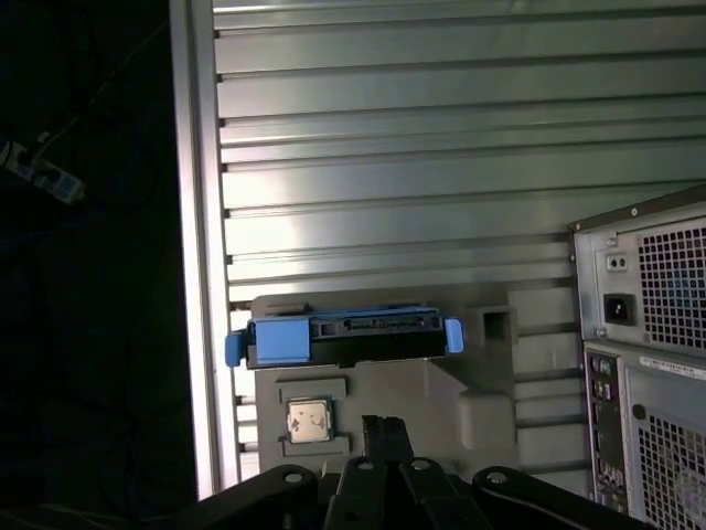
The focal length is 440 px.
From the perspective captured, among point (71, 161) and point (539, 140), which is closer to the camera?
point (539, 140)

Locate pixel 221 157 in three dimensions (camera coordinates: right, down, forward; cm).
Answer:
(-11.4, -9.8, 37.6)

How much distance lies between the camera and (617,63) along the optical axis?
0.391 meters

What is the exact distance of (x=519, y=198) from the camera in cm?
38.3

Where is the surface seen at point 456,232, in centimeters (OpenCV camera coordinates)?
(9.0, -3.3, 38.0)

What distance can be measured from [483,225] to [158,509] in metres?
1.227

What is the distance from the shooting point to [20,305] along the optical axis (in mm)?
1156

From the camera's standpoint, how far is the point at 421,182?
38.1 centimetres

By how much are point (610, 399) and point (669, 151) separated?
0.230 meters

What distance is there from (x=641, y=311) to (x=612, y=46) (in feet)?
0.810

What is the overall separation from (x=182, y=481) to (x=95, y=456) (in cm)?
24.3

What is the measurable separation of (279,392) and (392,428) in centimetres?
22.3

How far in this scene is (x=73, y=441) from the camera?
1.159 metres

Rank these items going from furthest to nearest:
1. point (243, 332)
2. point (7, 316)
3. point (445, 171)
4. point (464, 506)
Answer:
1. point (7, 316)
2. point (445, 171)
3. point (243, 332)
4. point (464, 506)

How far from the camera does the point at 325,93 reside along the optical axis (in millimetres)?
382

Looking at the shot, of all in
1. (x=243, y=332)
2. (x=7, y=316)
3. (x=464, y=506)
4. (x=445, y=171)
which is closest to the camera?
(x=464, y=506)

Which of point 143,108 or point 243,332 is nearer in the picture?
point 243,332

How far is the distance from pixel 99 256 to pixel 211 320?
98.7 cm

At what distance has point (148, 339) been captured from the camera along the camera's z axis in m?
1.176

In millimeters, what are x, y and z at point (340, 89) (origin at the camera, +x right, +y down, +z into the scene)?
(-11, -159, 382)

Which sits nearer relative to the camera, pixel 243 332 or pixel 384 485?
pixel 384 485

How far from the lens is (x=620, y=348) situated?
32.2 centimetres

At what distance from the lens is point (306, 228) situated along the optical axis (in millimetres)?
376
